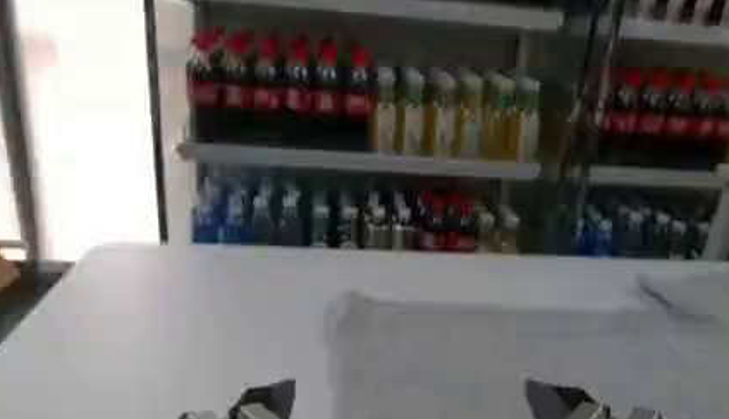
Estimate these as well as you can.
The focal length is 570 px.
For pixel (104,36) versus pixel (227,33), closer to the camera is pixel (227,33).
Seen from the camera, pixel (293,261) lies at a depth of 2 ft.
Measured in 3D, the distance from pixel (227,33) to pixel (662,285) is 4 ft.
